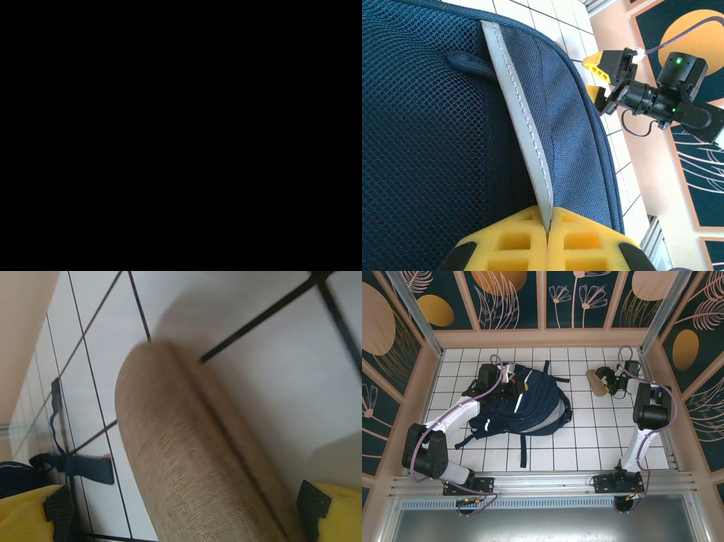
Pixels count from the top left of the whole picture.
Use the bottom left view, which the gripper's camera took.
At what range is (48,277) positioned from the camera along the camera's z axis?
1.020 feet

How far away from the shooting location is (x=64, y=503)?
0.289 ft

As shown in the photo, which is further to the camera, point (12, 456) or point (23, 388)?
point (12, 456)

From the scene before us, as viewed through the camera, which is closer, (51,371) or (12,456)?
(51,371)

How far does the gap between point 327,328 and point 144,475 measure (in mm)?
99

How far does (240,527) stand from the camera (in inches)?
3.57

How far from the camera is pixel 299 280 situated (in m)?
0.093

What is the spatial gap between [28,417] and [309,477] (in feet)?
1.807

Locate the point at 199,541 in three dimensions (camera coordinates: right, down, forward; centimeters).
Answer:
(0.7, 5.4, 10.1)

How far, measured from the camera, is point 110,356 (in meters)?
0.212

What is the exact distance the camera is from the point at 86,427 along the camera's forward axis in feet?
0.880

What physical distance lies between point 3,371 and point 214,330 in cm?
51.9

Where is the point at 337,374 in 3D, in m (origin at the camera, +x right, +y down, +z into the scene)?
(0.055, -0.011, 0.087)

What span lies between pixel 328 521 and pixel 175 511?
0.195 feet

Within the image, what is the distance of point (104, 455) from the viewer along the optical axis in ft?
0.792

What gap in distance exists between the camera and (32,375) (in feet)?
1.459

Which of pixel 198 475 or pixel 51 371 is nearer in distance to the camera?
pixel 198 475

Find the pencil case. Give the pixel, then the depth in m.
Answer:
[179, 459], 0.108 m
